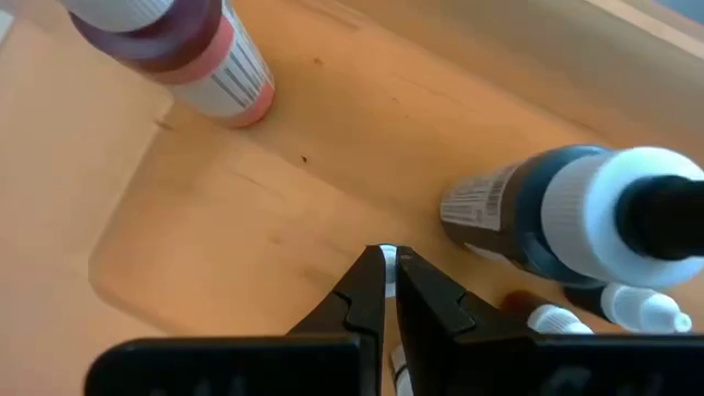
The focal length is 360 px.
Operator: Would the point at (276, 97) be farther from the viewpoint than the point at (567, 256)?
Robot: yep
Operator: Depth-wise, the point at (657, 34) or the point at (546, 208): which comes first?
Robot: the point at (546, 208)
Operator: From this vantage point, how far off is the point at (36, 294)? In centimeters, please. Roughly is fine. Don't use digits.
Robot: sixteen centimetres
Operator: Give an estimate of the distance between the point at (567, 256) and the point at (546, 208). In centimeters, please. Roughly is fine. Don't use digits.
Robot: one centimetre
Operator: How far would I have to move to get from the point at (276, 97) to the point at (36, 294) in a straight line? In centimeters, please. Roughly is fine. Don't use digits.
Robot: fourteen centimetres
